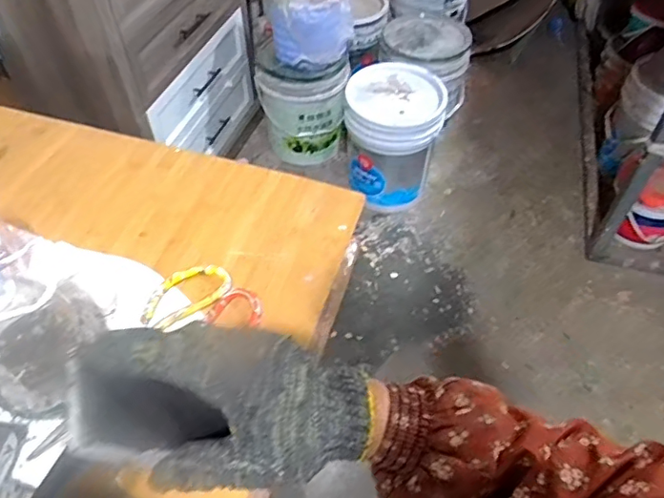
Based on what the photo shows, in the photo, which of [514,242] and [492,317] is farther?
[514,242]

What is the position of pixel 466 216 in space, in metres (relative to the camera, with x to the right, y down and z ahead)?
(0.459, -0.115, 1.843)

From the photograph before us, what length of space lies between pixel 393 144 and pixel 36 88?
39.53 inches

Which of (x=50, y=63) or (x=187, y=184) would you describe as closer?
(x=187, y=184)

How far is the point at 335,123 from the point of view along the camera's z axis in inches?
75.17

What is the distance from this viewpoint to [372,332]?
61.04 inches

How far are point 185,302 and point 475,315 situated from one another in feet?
3.921

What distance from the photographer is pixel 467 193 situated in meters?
1.947

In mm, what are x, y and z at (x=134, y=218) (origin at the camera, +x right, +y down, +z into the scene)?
(-240, -37, 647)

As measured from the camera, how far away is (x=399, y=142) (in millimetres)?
1618

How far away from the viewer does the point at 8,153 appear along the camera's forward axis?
734 mm

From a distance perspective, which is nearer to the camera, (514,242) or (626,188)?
(626,188)

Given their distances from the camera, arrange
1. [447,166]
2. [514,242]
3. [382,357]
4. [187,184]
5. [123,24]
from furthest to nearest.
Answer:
[447,166] > [514,242] > [382,357] > [123,24] > [187,184]

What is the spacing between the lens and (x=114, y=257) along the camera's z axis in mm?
614

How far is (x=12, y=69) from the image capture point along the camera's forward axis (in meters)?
1.375

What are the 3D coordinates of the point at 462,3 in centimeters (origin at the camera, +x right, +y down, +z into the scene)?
(53.8, -101.7, 217.8)

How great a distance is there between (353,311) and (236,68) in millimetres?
955

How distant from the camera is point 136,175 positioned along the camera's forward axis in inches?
27.07

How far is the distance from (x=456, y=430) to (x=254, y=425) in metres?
0.118

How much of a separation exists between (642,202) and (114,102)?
1553 millimetres

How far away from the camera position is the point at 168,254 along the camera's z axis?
617 mm

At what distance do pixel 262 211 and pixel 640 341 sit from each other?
1404 millimetres

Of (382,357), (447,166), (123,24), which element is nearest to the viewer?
(123,24)
